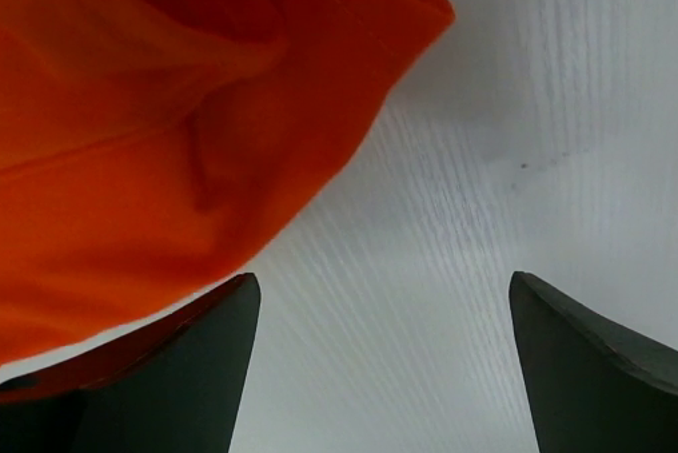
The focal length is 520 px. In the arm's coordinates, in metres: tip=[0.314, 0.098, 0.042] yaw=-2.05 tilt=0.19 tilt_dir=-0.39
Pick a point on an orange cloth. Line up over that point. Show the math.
Orange cloth: pixel (106, 171)
Where the gripper would land: (385, 218)
Error right in the image ≈ -0.084 m
Error up in the image ≈ 0.023 m
Image right, in the arm's axes = (cos(yaw), sin(yaw)) = (cos(-2.05), sin(-2.05)) = (-0.461, -0.887)
Image up, in the arm's axes = (-sin(yaw), cos(yaw)) = (0.887, -0.461)
Move = error right × image right + error up × image up = -0.084 × (-0.461, -0.887) + 0.023 × (0.887, -0.461) = (0.059, 0.064) m
New position = tip + move = (0.314, 0.098) + (0.059, 0.064) = (0.373, 0.162) m
Length of the move = √(0.059² + 0.064²) = 0.087 m
Already lined up (within 0.02 m)? 0.087 ≥ 0.02, so no
